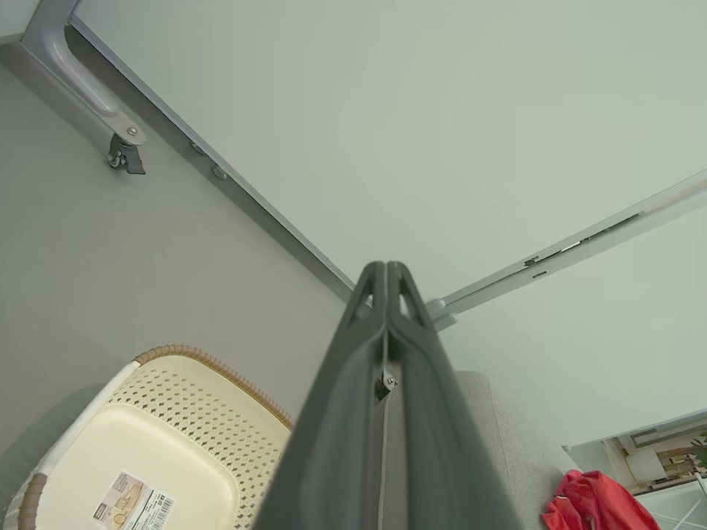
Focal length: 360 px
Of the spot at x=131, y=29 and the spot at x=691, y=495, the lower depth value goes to the spot at x=131, y=29.
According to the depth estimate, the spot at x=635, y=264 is 0.825 meters from the camera.
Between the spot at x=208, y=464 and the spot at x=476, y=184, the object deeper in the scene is the spot at x=476, y=184.
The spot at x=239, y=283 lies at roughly 0.751 meters from the camera.
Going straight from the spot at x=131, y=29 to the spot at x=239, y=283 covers 0.488 meters.
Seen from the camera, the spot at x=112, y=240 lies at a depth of 0.580 meters.
